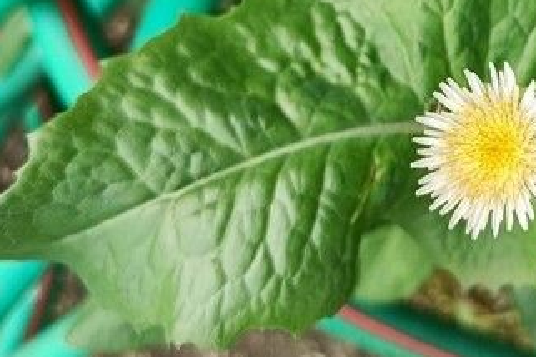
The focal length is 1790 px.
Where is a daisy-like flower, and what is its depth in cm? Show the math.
Location: (488, 150)
Opposite edges: (476, 236), (505, 64)
Size in the image = √((505 - 476)² + (236 - 64)²) = 174 px
True size ≈ 2.5 cm
Depth = focal length × true size / size in the image = 1790 × 2.5 / 174 = 25.7 cm
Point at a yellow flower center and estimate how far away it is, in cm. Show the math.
Location: (491, 149)
Opposite edges: (471, 197), (513, 99)
Size in the image = √((513 - 471)² + (197 - 99)²) = 107 px
True size ≈ 1.5 cm
Depth = focal length × true size / size in the image = 1790 × 1.5 / 107 = 25.1 cm
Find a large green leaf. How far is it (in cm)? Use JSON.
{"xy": [315, 122], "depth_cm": 27.6}
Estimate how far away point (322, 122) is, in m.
0.276
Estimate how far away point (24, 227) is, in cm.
26.4
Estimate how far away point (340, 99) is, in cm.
27.7
